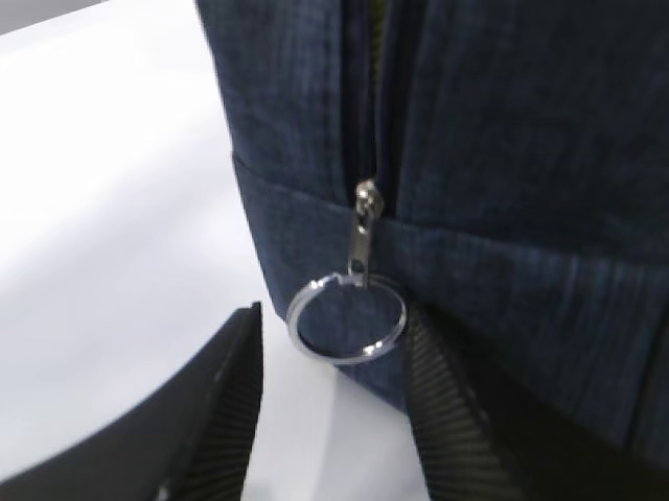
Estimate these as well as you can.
The range from the camera to the spot at (423, 78) is 8.3 centimetres.
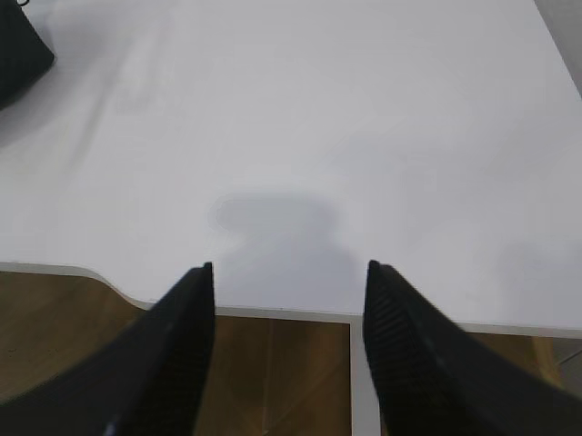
The range from the camera to the spot at (385, 135) is 43.5 centimetres.
